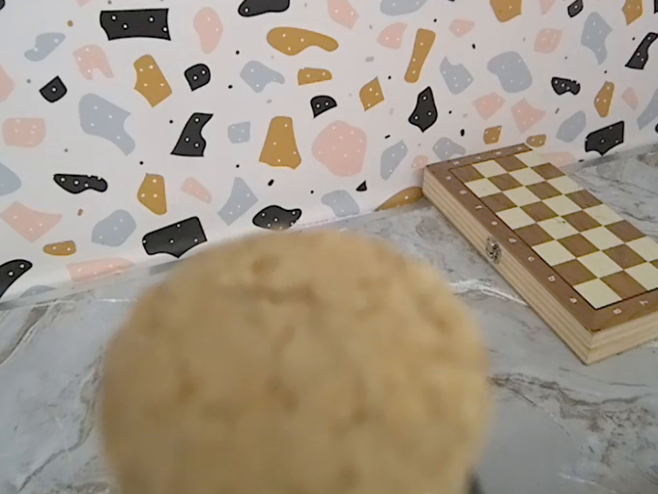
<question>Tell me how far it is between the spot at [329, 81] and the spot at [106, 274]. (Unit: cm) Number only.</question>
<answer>25.5</answer>
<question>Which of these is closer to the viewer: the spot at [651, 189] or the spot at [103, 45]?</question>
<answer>spot at [103, 45]</answer>
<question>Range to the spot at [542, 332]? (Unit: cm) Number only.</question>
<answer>52.5</answer>
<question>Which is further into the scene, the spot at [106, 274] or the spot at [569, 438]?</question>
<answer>spot at [106, 274]</answer>
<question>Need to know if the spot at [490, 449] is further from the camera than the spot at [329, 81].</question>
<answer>No.</answer>
